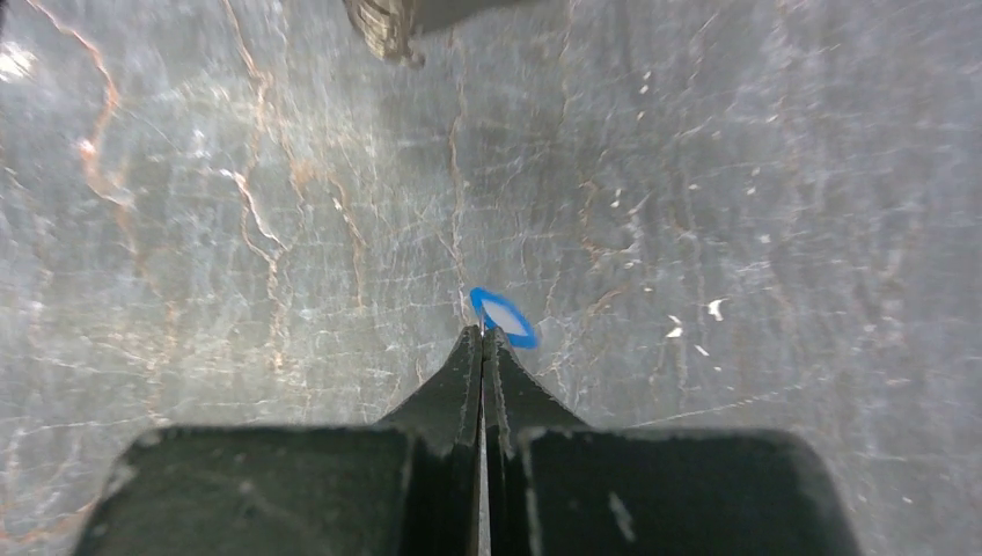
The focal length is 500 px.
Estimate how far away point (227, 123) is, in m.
0.227
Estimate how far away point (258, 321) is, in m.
0.228
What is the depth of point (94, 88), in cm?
21.9
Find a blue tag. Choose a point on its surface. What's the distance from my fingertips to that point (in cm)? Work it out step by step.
Where the fingertips would meet: at (483, 336), depth ≈ 15.0 cm
Blue tag: at (499, 312), depth ≈ 24.2 cm
Ahead = object depth - fingertip depth = 24.2 - 15.0 = 9.2 cm
Right of the fingertips ≈ 0.7 cm
Down from the fingertips ≈ -0.1 cm
Total distance = sqrt(ahead^2 + right^2 + down^2) = sqrt(9.2^2 + 0.7^2 + (-0.1)^2) = 9.2 cm
